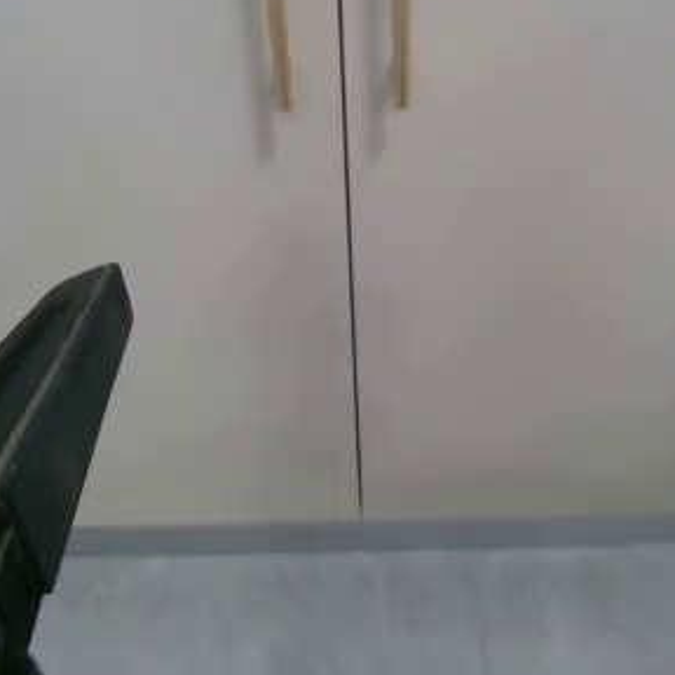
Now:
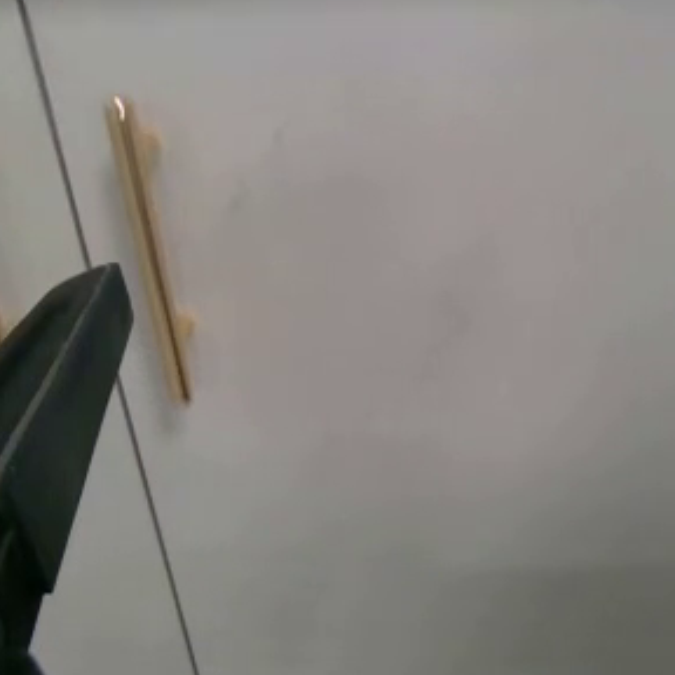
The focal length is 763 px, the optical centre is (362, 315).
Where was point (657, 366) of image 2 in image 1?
out of view
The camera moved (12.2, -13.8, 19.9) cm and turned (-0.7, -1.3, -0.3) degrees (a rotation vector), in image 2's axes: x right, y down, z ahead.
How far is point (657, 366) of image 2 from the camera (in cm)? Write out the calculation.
Match in image 1: out of view, so can't triangulate
Estimated depth ≈ 34.3 cm
